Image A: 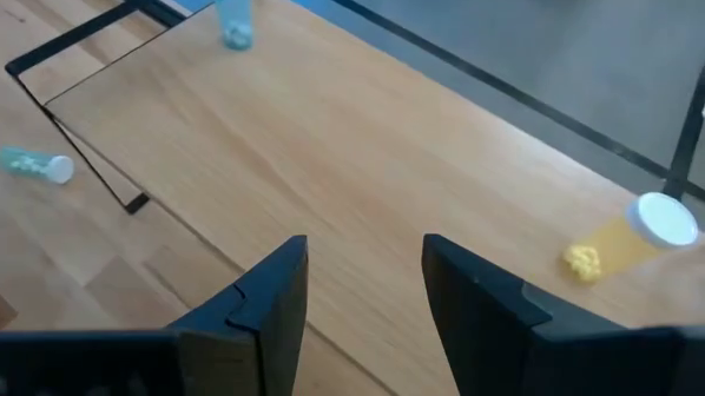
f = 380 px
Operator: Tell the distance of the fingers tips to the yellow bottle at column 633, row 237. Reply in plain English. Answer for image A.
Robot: Distance from the fingertips to the yellow bottle at column 633, row 237: 5.7 inches.
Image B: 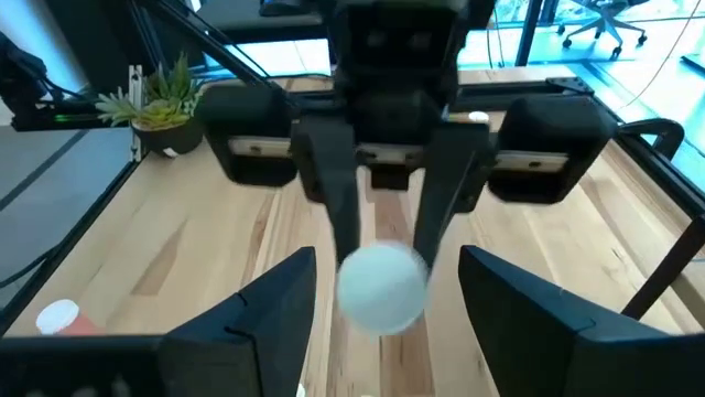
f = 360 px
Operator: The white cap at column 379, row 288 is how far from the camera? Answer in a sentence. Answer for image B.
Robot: The estimated depth of the white cap at column 379, row 288 from the camera is 3.9 inches.
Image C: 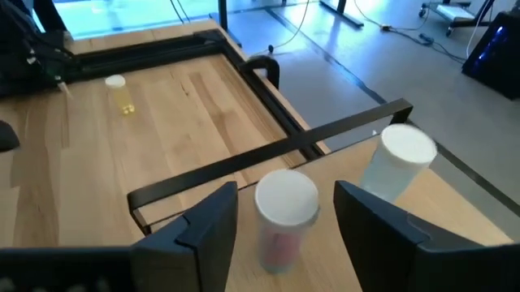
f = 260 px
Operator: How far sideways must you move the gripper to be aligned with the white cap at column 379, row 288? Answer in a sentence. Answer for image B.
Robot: Measured left/right from the fingertips, the white cap at column 379, row 288 sits 0.2 inches left.
